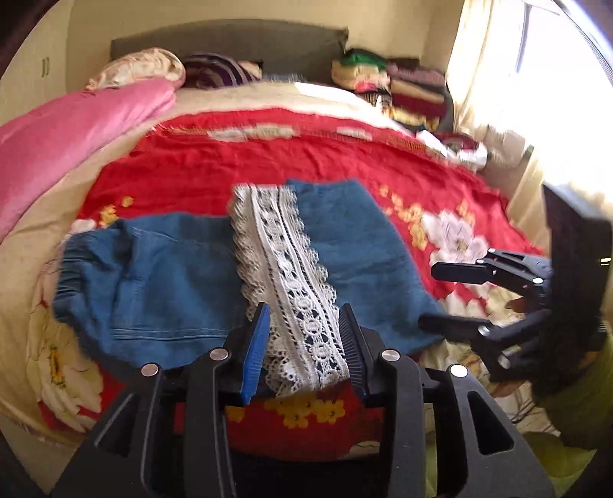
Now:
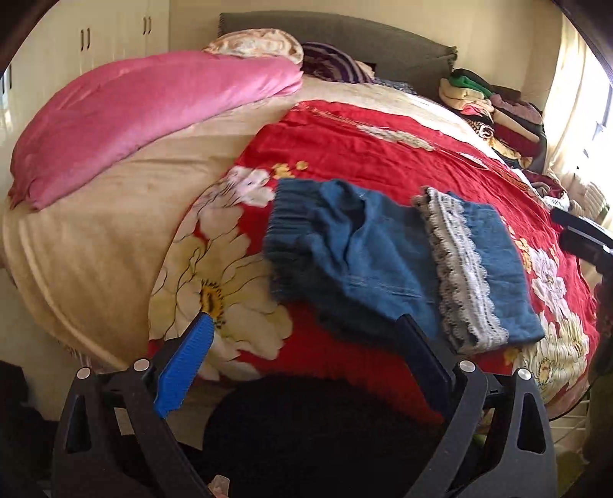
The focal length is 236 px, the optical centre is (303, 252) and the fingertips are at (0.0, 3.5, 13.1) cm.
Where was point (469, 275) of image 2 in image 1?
[285, 288]
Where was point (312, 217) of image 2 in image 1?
[79, 275]
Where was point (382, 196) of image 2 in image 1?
[182, 216]
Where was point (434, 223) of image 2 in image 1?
[240, 230]
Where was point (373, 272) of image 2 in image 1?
[144, 318]
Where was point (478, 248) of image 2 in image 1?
[317, 243]
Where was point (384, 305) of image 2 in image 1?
[143, 359]
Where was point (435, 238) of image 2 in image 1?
[239, 249]
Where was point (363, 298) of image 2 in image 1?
[120, 355]
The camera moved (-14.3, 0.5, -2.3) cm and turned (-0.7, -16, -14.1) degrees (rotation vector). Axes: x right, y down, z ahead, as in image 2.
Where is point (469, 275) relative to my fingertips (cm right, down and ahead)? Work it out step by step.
In image 1: (285, 288)
Lens distortion: too large to triangulate
Depth ≈ 20.0 cm
Right of the camera ≈ 17.2 cm
Down from the camera ≈ 2.4 cm
From the fingertips = (right, down, depth) - fingertips = (17.2, 2.4, 20.0) - (0.0, 3.5, 13.1) = (17.2, -1.1, 6.9) cm
If I closed now, would that point be between the fingertips? no
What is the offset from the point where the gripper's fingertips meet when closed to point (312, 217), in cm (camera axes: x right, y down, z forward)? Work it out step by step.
In image 1: (79, 275)
Lens distortion: too large to triangulate
Depth ≈ 19.0 cm
Right of the camera = (x - centre x) * depth / focal length = (312 - 303) * 19.0 / 236 = 0.7 cm
Down from the camera = (y - centre y) * depth / focal length = (217 - 252) * 19.0 / 236 = -2.8 cm
From the fingertips = (right, down, depth) - fingertips = (0.7, -2.8, 19.0) - (0.0, 3.5, 13.1) = (0.7, -6.3, 5.9) cm
If I closed now, would that point be between the fingertips? no
